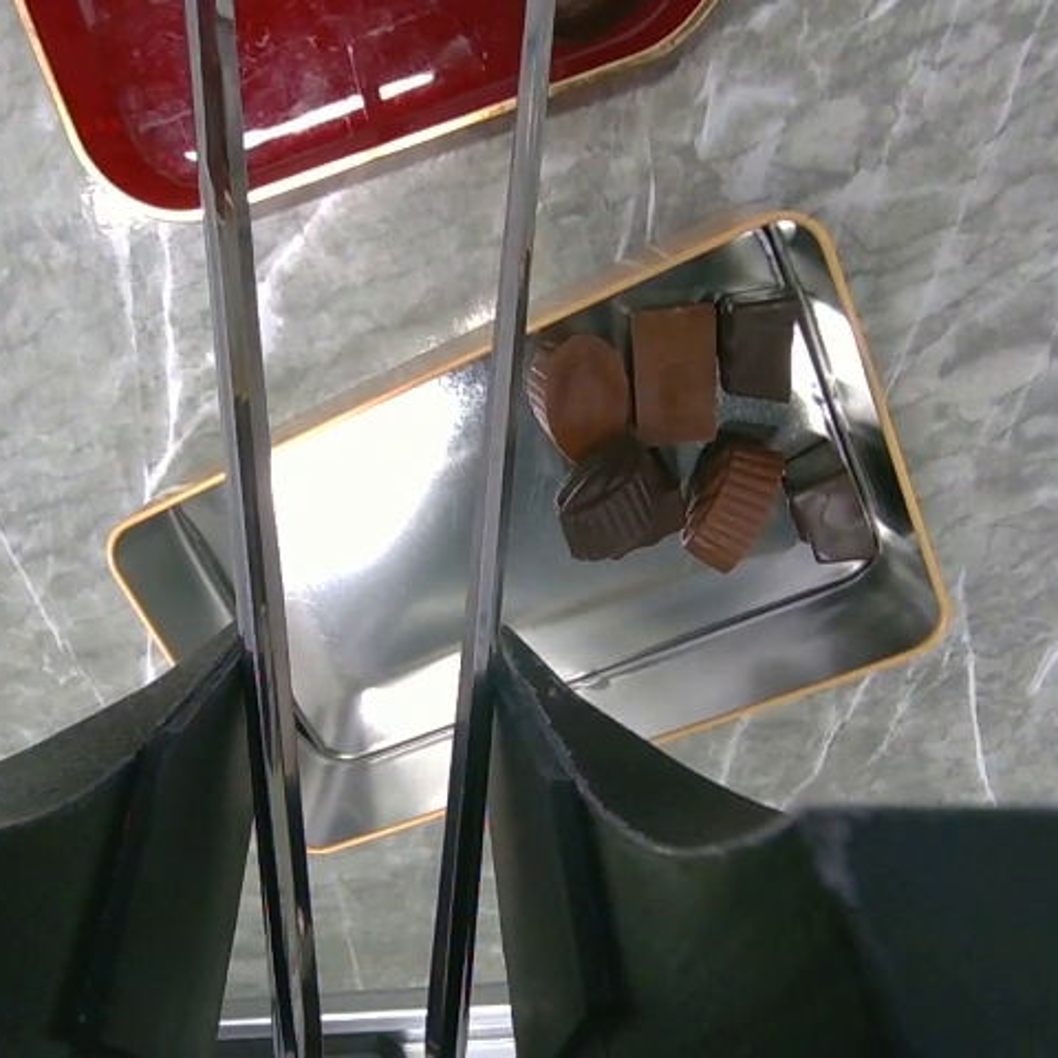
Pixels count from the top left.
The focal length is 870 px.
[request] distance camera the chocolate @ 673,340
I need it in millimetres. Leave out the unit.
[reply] 221
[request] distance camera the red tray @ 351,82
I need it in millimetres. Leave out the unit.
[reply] 223
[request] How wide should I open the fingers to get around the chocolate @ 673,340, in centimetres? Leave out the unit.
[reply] 2.1
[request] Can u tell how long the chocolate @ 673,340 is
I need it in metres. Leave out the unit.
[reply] 0.036
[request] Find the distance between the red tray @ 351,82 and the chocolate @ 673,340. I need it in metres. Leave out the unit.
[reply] 0.107
